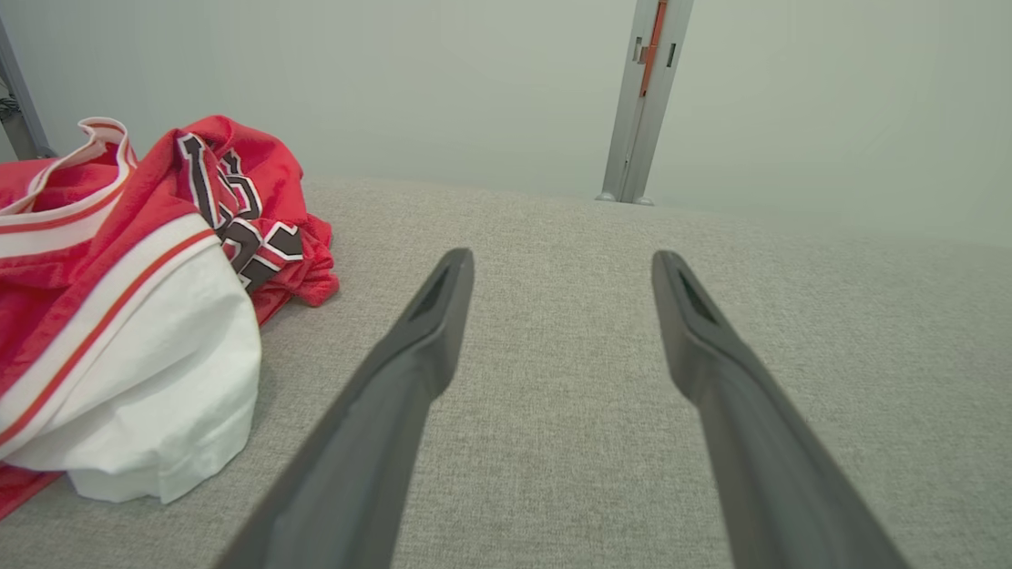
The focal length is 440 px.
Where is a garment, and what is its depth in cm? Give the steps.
Pixel: (116, 292)
Edges: (149, 152), (149, 494)
Apparent size = 494 − 152 = 342 px
True size ≈ 15.1 cm
Depth = focal length × true size / apparent size = 440 × 15.1 / 342 = 19.4 cm
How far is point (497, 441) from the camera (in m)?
0.21
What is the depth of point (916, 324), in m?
0.33
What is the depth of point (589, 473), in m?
0.20
